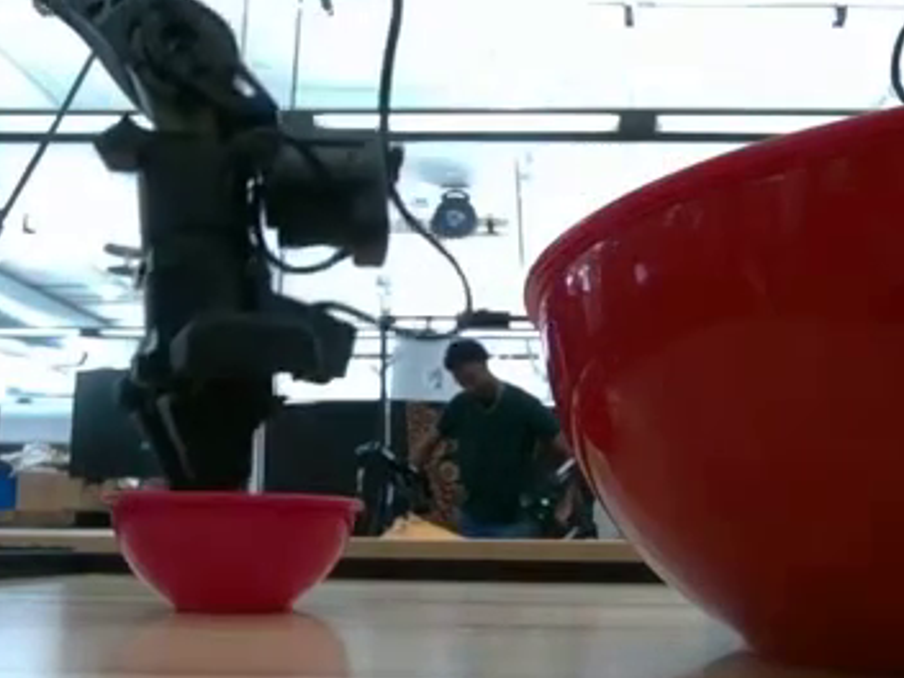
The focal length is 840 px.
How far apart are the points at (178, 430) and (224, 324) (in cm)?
7.3
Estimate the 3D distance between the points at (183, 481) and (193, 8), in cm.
24.6
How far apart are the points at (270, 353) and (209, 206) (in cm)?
10.9
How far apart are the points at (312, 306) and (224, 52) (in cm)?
13.5
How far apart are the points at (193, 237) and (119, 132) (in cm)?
6.8
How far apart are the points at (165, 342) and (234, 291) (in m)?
0.045
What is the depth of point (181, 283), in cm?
42.7
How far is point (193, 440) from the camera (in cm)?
41.4
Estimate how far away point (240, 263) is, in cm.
44.4
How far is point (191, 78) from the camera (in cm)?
42.7
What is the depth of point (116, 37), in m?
0.426
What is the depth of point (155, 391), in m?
0.464
